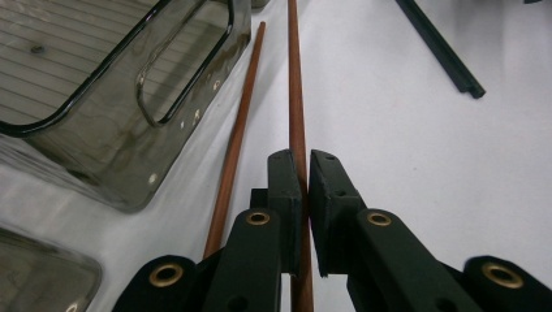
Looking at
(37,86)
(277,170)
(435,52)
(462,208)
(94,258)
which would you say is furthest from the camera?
(435,52)

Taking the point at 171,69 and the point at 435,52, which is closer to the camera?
the point at 171,69

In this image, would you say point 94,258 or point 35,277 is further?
point 94,258

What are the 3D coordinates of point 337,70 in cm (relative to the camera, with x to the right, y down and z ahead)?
(4.5, -6.0, 20.1)

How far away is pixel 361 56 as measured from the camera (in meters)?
0.209

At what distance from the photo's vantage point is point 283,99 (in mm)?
185

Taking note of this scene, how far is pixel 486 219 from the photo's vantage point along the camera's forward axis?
15.3cm

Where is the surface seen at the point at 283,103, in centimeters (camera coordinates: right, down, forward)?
(0.6, -3.4, 18.3)

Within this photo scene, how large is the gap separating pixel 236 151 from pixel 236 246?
0.105 meters

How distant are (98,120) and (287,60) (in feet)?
0.461

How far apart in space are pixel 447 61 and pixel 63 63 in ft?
0.887

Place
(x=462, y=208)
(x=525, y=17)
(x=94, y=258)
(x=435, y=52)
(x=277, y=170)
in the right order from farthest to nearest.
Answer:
(x=525, y=17)
(x=435, y=52)
(x=462, y=208)
(x=94, y=258)
(x=277, y=170)

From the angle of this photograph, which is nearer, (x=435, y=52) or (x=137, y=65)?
(x=137, y=65)

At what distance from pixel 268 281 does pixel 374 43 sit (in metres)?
0.215

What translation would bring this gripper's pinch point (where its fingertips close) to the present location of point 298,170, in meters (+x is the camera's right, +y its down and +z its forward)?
(-0.002, -0.001, -0.015)

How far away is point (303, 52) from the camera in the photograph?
0.681 feet

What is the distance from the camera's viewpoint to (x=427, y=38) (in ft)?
0.721

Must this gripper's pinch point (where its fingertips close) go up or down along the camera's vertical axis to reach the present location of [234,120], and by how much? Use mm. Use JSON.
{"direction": "up", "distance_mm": 28}

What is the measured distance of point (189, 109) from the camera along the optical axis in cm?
15.2

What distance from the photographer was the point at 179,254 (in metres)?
0.135

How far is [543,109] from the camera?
0.642 ft

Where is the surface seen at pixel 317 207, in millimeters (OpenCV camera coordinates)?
(13, 15, 83)

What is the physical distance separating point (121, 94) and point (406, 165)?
0.151m

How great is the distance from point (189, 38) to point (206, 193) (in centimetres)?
12.3

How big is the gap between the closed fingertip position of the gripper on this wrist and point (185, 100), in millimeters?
73

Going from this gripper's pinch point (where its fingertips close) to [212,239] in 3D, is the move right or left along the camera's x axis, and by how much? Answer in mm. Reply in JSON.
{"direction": "left", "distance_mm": 41}

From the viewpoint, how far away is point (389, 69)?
0.205m
